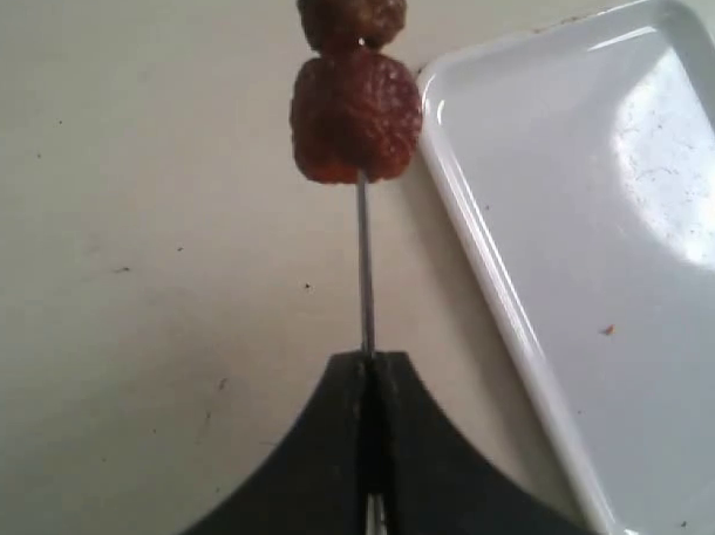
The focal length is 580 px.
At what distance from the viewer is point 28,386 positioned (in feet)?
0.711

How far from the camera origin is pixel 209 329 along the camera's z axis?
0.237m

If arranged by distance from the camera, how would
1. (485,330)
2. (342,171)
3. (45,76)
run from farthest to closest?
(485,330) → (45,76) → (342,171)

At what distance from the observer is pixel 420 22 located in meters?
0.283

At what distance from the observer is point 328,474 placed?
0.248 feet

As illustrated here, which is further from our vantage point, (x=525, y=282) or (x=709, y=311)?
(x=709, y=311)

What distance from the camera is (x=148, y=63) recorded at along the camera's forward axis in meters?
0.244

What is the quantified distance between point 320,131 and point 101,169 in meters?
0.159

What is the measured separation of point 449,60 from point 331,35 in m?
0.185

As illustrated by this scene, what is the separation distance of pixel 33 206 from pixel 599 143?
0.267 meters

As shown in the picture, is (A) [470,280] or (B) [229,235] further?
(A) [470,280]

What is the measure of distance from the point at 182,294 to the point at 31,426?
0.070m

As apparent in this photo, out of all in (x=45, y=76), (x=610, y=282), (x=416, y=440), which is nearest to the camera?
(x=416, y=440)

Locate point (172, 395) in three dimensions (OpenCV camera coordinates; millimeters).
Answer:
(-72, 50, 230)

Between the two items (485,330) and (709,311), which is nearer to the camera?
(485,330)

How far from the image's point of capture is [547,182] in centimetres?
29.0

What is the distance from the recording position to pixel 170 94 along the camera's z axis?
9.62 inches

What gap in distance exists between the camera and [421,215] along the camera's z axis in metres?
0.269

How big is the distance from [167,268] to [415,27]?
0.166 m

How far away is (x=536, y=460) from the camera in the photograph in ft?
0.883

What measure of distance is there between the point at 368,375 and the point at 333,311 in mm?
147

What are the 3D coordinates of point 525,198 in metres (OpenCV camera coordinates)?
(0.083, -0.034, 0.285)

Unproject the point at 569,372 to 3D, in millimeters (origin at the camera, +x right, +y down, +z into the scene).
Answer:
(101, 50, 279)
